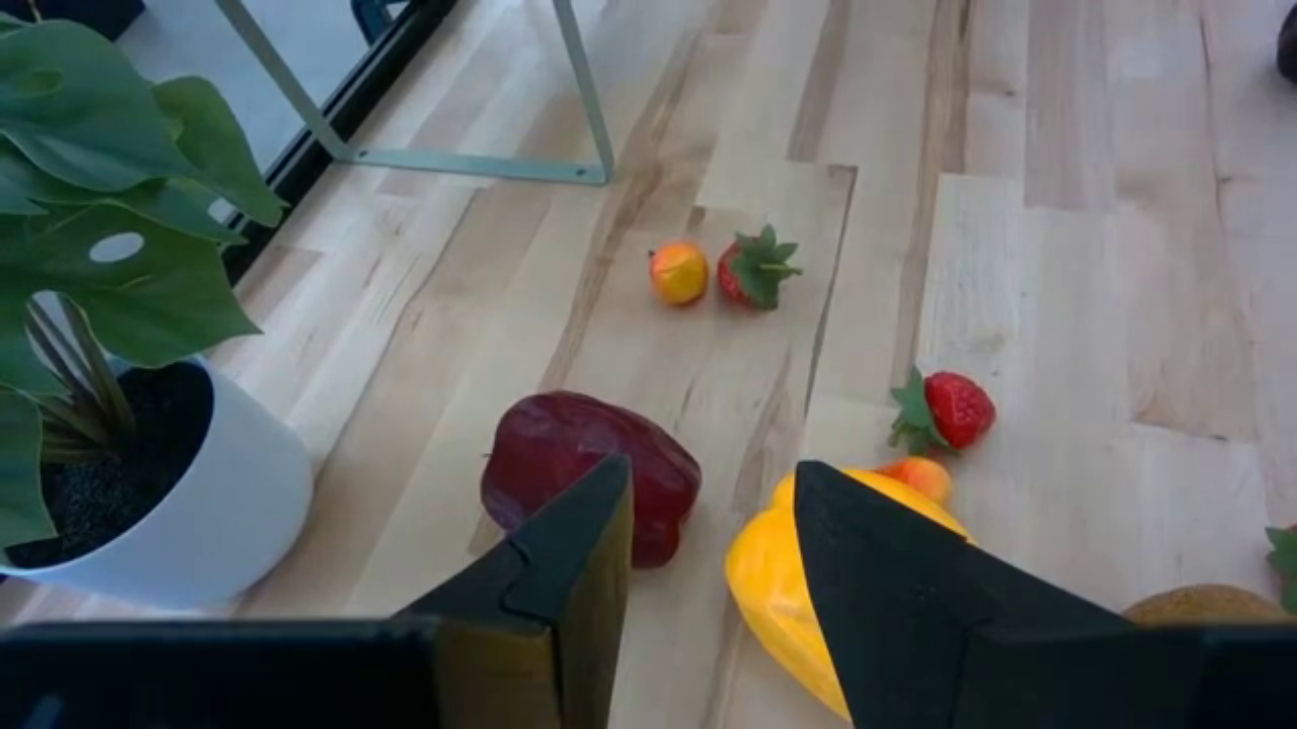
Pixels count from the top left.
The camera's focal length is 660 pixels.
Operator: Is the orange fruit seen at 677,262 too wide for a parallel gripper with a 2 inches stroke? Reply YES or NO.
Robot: NO
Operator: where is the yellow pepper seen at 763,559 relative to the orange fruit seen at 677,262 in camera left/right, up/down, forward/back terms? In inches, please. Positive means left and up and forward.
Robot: [-0.9, -4.5, -4.6]
